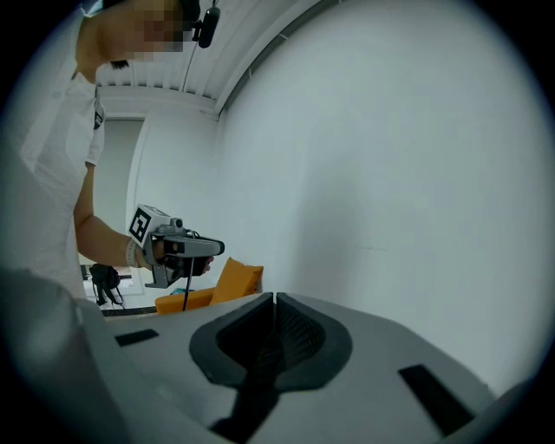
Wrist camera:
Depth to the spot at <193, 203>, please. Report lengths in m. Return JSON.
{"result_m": 1.370}
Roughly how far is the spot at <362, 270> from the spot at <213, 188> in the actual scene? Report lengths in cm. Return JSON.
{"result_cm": 165.4}
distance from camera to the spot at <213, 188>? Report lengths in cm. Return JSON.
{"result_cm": 149.4}
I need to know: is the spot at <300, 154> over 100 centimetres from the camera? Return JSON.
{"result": false}
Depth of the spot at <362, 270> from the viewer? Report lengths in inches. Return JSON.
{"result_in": 13.2}
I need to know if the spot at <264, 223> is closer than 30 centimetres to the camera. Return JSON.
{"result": false}
